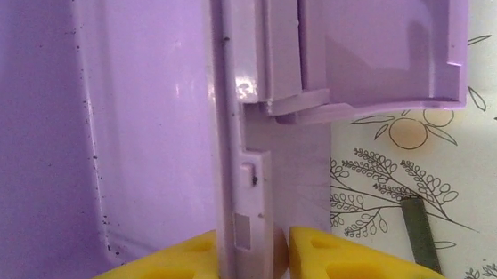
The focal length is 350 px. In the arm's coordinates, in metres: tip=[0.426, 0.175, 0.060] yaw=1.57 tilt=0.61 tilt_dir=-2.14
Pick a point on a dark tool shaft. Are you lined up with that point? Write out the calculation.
Dark tool shaft: at (419, 233)
Going straight down, the gripper lands at: (316, 196)
Gap right in the image ≈ 0.035 m
Gap up in the image ≈ -0.009 m
Image right, in the arm's axes = (cos(yaw), sin(yaw)) = (cos(1.57), sin(1.57)) = (0.001, 1.000)
Image up, in the arm's axes = (-sin(yaw), cos(yaw)) = (-1.000, 0.001)
Move = gap right · image right + gap up · image up = 0.035 · (0.001, 1.000) + (-0.009) · (-1.000, 0.001) = (0.009, 0.035) m
Goal = tip + move = (0.426, 0.175) + (0.009, 0.035) = (0.435, 0.210) m
Length of the move = √(0.009² + 0.035²) = 0.036 m
Lined up (within 0.02 m)? 0.036 ≥ 0.02, so no
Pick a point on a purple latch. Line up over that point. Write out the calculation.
Purple latch: at (379, 6)
Going straight down, the gripper lands at: (316, 196)
Gap right in the image ≈ 0.021 m
Gap up in the image ≈ 0.065 m
Image right, in the arm's axes = (cos(yaw), sin(yaw)) = (cos(1.57), sin(1.57)) = (0.001, 1.000)
Image up, in the arm's axes = (-sin(yaw), cos(yaw)) = (-1.000, 0.001)
Move = gap right · image right + gap up · image up = 0.021 · (0.001, 1.000) + 0.065 · (-1.000, 0.001) = (-0.065, 0.021) m
Goal = tip + move = (0.426, 0.175) + (-0.065, 0.021) = (0.361, 0.196) m
Length of the move = √((-0.065)² + 0.021²) = 0.068 m
Lined up before moving (within 0.02 m)? 0.068 ≥ 0.02, so no
